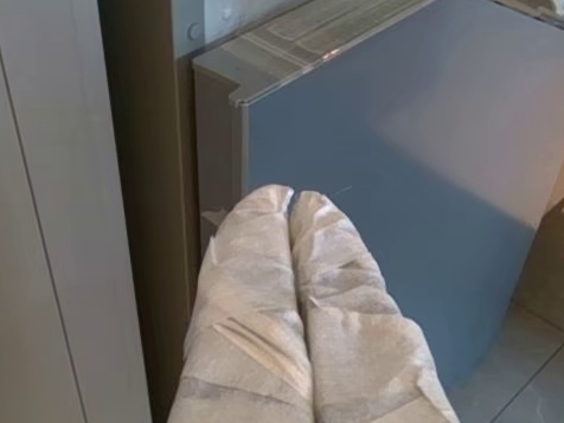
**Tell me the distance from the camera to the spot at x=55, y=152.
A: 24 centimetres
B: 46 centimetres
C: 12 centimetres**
B

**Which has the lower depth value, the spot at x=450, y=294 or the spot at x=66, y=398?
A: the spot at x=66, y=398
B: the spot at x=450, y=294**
A

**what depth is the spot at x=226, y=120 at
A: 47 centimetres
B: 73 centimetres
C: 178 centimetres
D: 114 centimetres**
A

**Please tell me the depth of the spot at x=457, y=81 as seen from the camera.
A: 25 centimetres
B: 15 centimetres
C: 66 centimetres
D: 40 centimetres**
C

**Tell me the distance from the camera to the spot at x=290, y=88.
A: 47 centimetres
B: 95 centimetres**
A

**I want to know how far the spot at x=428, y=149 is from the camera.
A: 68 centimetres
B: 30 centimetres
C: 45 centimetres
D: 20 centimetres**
A

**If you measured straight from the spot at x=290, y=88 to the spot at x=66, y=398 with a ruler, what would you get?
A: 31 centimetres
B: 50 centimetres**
A

